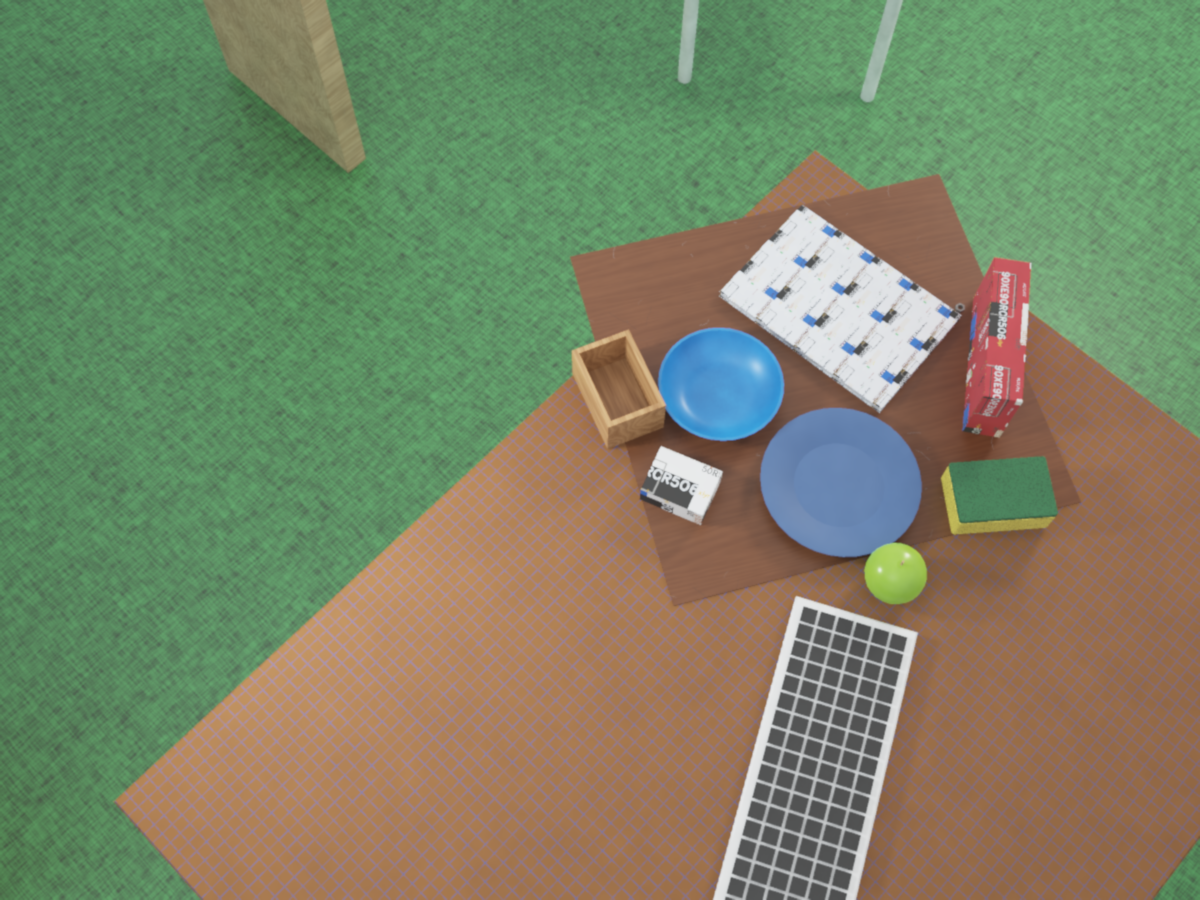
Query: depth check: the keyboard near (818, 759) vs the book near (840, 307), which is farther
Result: The book is deeper.
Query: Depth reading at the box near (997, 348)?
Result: I'd say 1.48 m.
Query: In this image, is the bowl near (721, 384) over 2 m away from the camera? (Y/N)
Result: N.
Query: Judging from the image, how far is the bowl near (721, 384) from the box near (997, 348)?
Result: That's roughly 0.30 m.
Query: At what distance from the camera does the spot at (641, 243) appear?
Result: I'd say 1.64 m.
